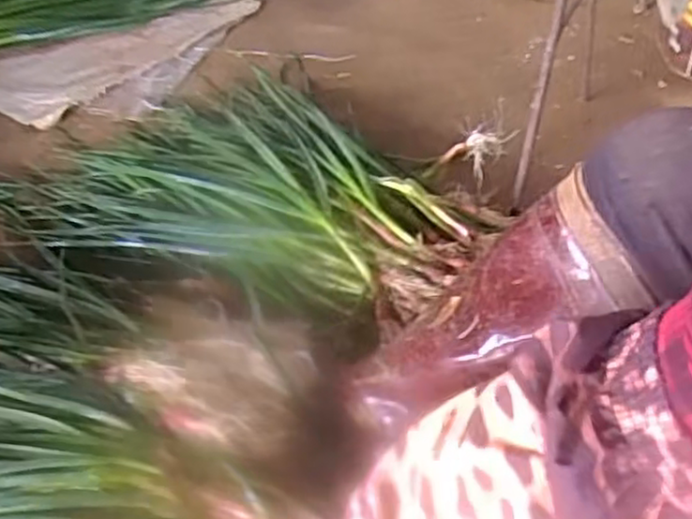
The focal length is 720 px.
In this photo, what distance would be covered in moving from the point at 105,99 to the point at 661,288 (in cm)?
111.6

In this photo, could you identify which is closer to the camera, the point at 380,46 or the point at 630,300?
the point at 630,300

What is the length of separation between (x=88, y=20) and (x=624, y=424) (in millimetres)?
1653

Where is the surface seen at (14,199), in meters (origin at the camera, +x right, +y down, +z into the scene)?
(-0.486, -0.089, 1.057)

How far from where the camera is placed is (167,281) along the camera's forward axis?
2.810 feet

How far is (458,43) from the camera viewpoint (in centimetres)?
156.3

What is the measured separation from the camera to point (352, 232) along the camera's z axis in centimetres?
84.6

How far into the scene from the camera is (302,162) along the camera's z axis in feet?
3.089

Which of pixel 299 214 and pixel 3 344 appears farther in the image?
pixel 299 214

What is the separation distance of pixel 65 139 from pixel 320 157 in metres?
0.505

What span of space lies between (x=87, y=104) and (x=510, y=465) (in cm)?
117.1

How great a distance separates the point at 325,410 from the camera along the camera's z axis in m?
0.622

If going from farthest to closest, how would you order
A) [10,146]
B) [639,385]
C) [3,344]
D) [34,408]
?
1. [10,146]
2. [3,344]
3. [34,408]
4. [639,385]

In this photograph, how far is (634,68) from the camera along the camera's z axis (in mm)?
1317

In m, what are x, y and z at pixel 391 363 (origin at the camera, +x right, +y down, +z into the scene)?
(0.037, 0.085, 0.584)

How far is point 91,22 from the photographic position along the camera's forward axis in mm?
1648

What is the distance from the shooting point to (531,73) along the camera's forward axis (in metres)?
1.332

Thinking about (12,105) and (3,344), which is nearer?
(3,344)

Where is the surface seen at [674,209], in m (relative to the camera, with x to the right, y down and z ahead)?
(0.184, -0.028, 0.403)

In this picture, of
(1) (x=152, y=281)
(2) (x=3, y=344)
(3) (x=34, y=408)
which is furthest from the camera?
(1) (x=152, y=281)

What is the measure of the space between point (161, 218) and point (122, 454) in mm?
457

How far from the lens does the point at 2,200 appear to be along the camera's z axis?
105.6 centimetres

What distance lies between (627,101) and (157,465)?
1057mm
